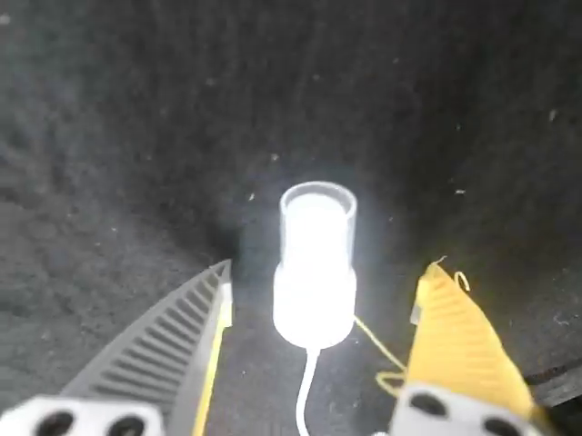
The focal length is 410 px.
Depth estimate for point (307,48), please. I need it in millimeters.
Estimated at 90 mm.
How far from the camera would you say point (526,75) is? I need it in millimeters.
About 99 mm from the camera.
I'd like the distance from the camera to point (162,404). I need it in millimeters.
It's roughly 78 mm from the lens.
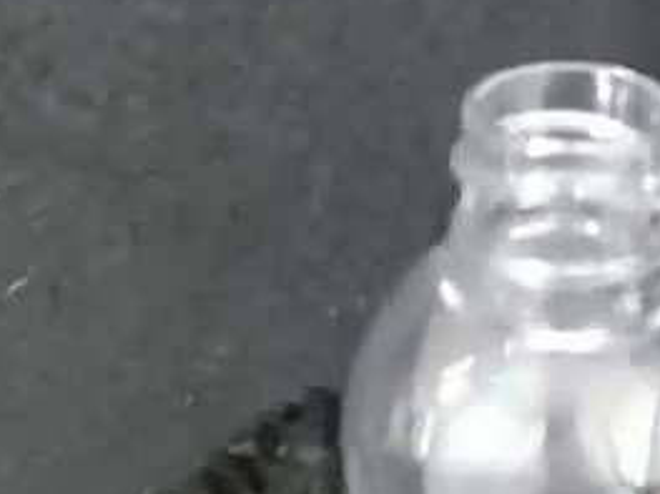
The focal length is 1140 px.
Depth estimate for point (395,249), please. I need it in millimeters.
Estimated at 146 mm.
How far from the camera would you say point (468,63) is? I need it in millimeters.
About 131 mm from the camera.
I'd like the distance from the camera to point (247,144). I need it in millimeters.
It's roughly 143 mm from the lens.
